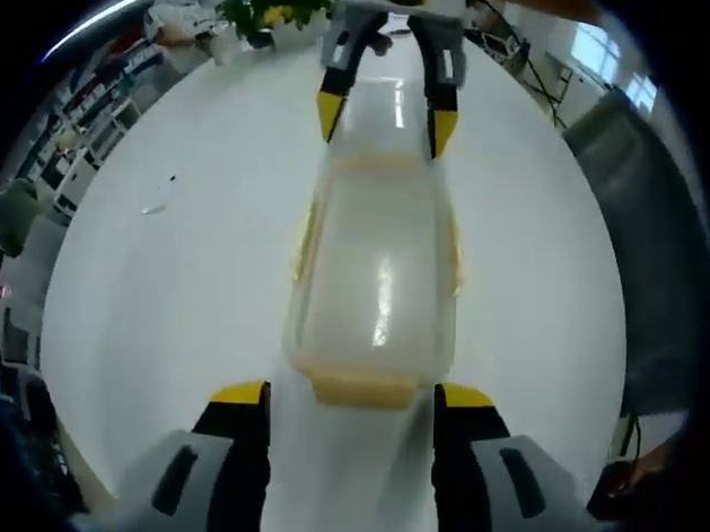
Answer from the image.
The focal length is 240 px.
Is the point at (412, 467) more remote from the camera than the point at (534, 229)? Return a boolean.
false
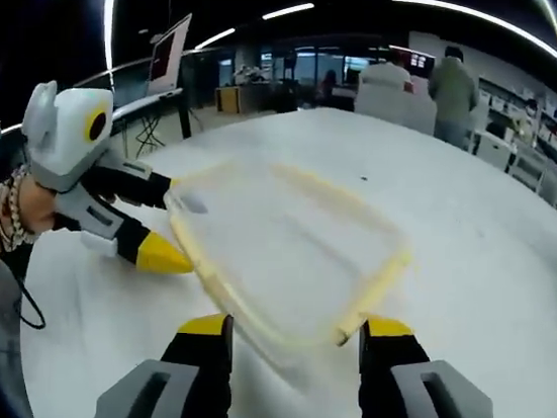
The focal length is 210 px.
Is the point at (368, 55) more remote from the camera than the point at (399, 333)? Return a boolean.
true
